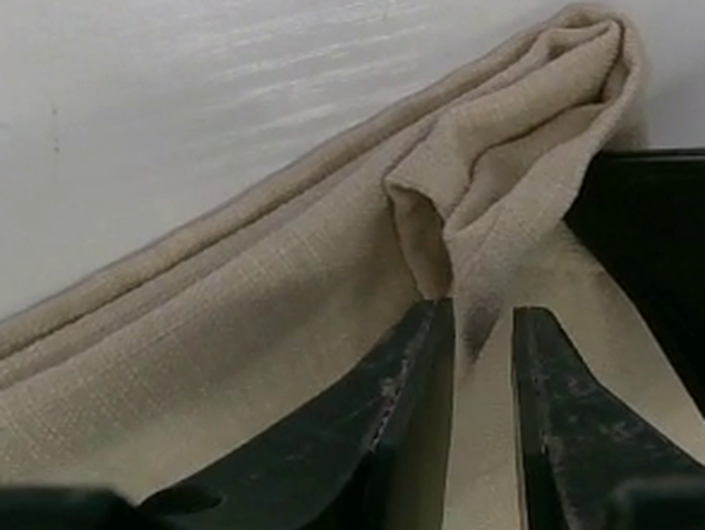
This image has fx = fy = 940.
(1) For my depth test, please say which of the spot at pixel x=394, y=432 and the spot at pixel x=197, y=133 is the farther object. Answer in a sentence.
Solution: Of the spot at pixel x=394, y=432 and the spot at pixel x=197, y=133, the one farther from the camera is the spot at pixel x=197, y=133.
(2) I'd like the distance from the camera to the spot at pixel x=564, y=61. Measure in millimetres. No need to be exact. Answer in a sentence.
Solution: The distance from the camera to the spot at pixel x=564, y=61 is 182 millimeters.
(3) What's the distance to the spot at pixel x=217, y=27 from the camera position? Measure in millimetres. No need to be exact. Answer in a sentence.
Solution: The spot at pixel x=217, y=27 appears at a camera distance of 164 millimeters.
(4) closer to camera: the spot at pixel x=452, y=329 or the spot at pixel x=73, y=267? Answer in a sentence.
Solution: In this photo, of the spot at pixel x=452, y=329 and the spot at pixel x=73, y=267, the one closer to the camera is the spot at pixel x=452, y=329.
